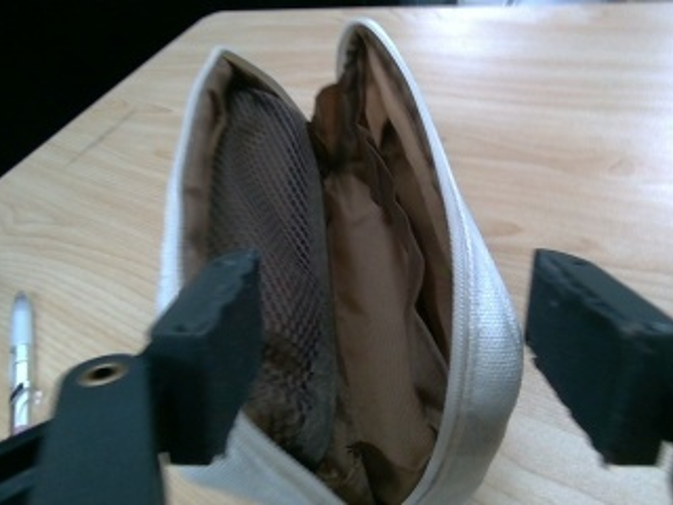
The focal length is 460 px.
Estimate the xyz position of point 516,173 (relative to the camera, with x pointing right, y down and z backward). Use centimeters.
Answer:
(10.5, -4.6, -26.1)

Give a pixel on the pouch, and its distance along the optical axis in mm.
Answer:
[375,211], 267 mm

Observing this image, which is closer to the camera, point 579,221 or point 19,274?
point 579,221

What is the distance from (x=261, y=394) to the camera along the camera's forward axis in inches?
4.93

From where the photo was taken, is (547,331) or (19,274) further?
(19,274)

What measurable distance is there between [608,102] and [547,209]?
100mm

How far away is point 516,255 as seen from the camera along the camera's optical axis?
22.5 cm

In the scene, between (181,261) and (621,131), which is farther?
(621,131)

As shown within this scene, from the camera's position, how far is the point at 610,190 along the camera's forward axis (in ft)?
0.766

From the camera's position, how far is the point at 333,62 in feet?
1.344

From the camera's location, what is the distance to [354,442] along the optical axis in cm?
13.8

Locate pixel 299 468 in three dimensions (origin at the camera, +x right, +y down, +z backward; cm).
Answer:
(-0.9, 5.4, -11.4)

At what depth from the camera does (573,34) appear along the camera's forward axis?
1.095 feet

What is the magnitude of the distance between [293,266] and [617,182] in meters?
0.182

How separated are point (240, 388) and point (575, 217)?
0.206 meters

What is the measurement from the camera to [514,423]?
0.177 m

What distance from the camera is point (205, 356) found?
0.068 m

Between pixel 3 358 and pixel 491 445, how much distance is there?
30.0cm
